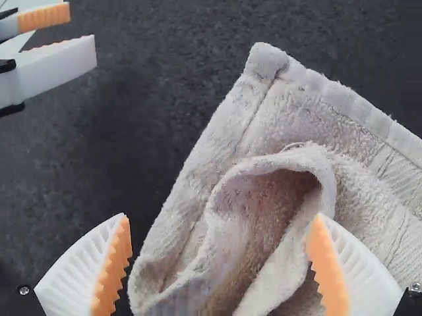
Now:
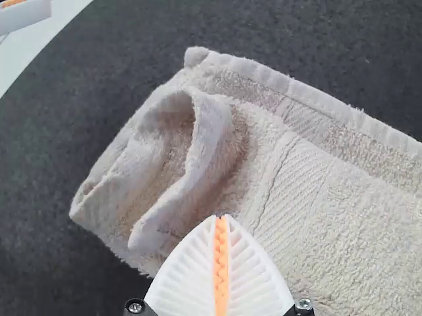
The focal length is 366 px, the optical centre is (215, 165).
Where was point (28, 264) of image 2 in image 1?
hidden
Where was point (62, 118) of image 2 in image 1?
[73, 118]
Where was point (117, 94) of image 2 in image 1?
[143, 94]
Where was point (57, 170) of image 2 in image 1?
[72, 185]
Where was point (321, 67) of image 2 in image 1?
[399, 87]
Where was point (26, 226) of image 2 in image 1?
[37, 250]
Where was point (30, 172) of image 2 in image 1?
[38, 184]
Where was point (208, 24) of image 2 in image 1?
[259, 13]
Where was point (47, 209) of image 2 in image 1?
[63, 233]
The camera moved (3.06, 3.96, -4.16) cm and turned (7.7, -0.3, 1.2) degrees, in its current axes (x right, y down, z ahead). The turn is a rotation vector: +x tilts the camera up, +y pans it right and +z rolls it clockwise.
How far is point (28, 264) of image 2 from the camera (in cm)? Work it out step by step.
Match in image 1: hidden, so can't triangulate
Estimated depth: about 22.6 cm
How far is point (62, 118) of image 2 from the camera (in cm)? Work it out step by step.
Match in image 1: (73, 118)
Lens distortion: too large to triangulate
Estimated depth: about 27.2 cm
